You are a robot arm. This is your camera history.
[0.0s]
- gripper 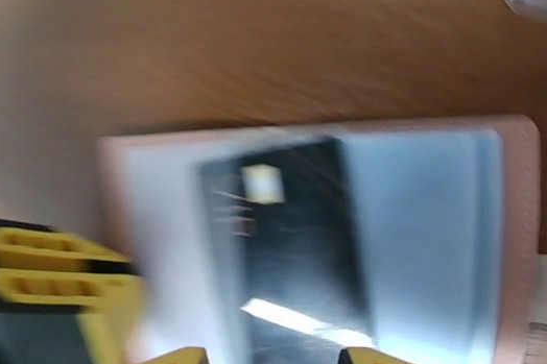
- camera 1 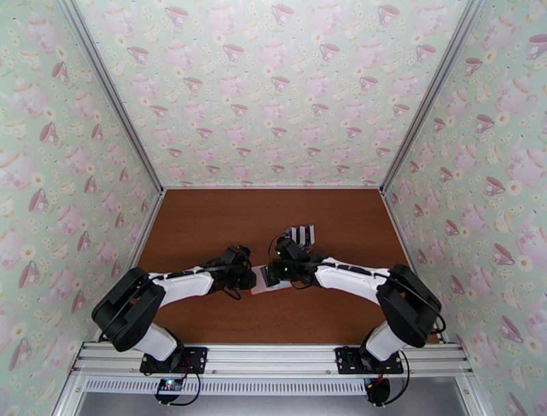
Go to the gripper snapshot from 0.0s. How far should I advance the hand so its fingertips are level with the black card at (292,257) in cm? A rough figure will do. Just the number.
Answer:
5
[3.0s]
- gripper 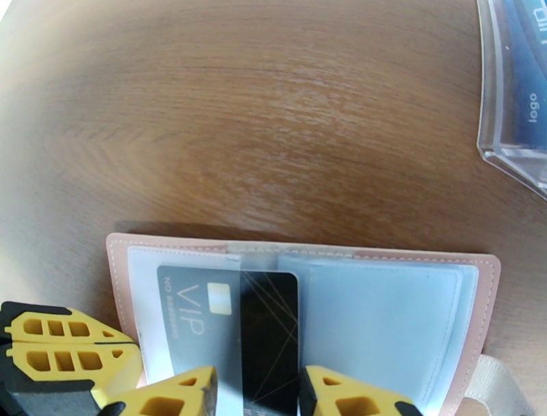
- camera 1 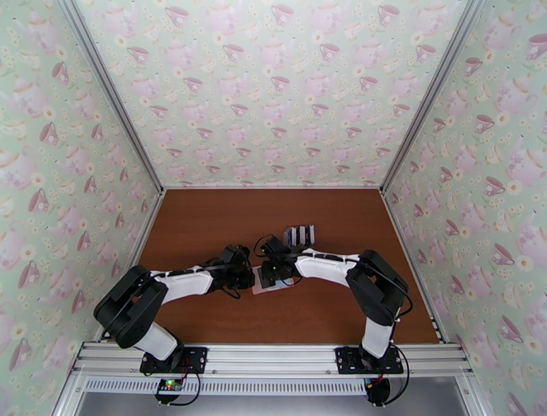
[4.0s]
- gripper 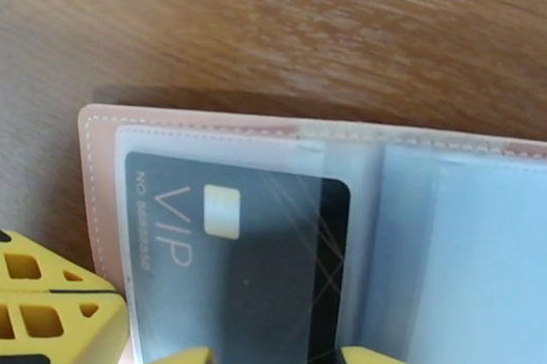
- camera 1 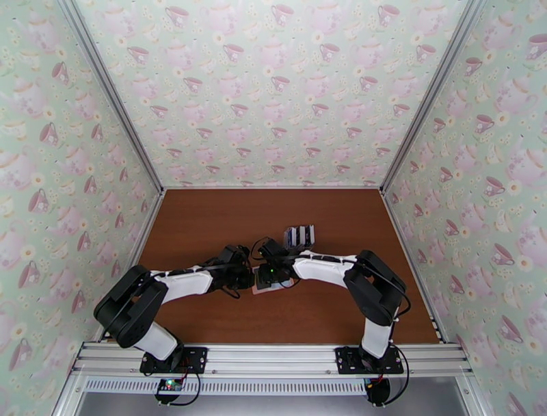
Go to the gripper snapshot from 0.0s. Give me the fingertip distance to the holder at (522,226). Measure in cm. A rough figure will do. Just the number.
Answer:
7
